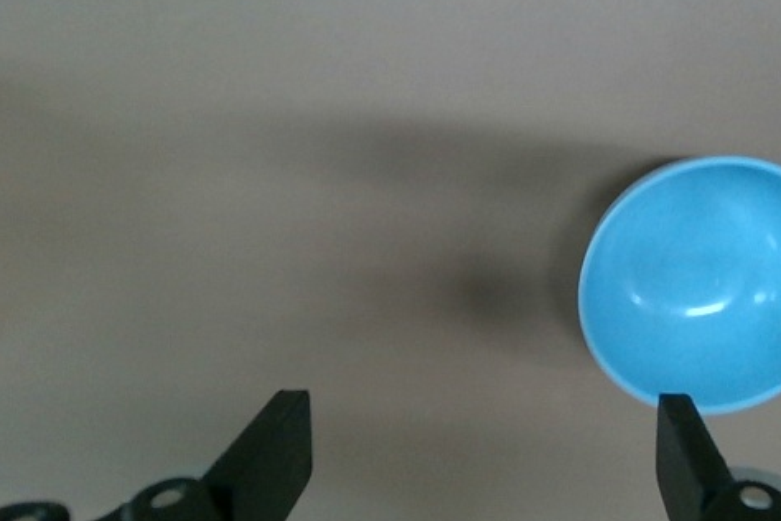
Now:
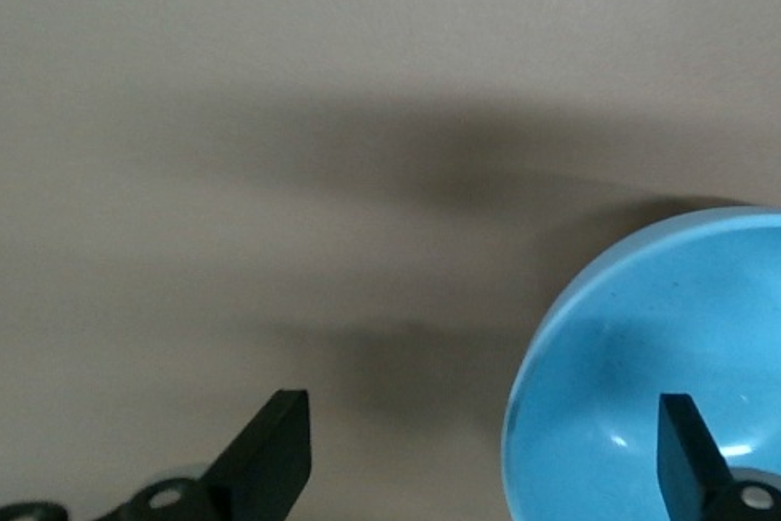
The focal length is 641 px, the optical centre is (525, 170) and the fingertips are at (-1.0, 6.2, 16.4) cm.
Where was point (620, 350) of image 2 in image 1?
[640, 250]
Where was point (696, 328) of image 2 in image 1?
[684, 235]
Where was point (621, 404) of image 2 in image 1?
[642, 283]
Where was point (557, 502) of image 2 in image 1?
[607, 332]
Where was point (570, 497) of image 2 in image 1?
[614, 331]
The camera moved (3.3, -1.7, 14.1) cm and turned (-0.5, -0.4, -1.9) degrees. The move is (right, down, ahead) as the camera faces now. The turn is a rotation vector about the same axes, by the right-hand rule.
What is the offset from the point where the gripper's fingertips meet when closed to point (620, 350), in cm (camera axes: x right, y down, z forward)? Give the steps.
In image 1: (640, 250)
Lens distortion: small
Without the rotation = (640, 250) rotated by (0.5, 0.4, 1.9) degrees = (642, 248)
Shift in y = 248 − 350 = -102 px
Pixels from centre = 248 − 170 = 78 px
Depth = (focal length × move down − pixels from centre × move ahead) ÷ shift = (641 × (-1.7) − 78 × 14.1) ÷ (-102) = (-1089.7 − 1099.8) ÷ (-102) = -2189.5 ÷ (-102) = 21.5 cm
Right of the camera = (x − centre x) × depth ÷ focal length = (620 − 525) × 21.5 ÷ 641 = 3.2 cm
Down from the camera = (y − centre y) × depth ÷ focal length = (350 − 170) × 21.5 ÷ 641 = 6.0 cm
Offset = (right, down, depth) − fingertips = (3.2, 6.0, 21.5) − (-1.0, 6.2, 16.4) = (4.2, -0.2, 5.1) cm
Is that point where the fingertips would close? no
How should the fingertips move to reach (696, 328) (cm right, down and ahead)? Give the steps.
In image 1: (684, 235)
Lens distortion: small
Without the rotation = (684, 235) rotated by (0.5, 0.4, 1.9) degrees = (686, 235)
Shift in y = 235 − 328 = -93 px
Pixels from centre = 235 − 170 = 65 px
Depth = (focal length × move down − pixels from centre × move ahead) ÷ shift = (641 × (-1.7) − 65 × 14.1) ÷ (-93) = (-1089.7 − 916.5) ÷ (-93) = -2006.2 ÷ (-93) = 21.6 cm
Right of the camera = (x − centre x) × depth ÷ focal length = (696 − 525) × 21.6 ÷ 641 = 5.8 cm
Down from the camera = (y − centre y) × depth ÷ focal length = (328 − 170) × 21.6 ÷ 641 = 5.3 cm
Offset = (right, down, depth) − fingertips = (5.8, 5.3, 21.6) − (-1.0, 6.2, 16.4) = (6.8, -0.9, 5.2) cm
Is that point where the fingertips would close? no
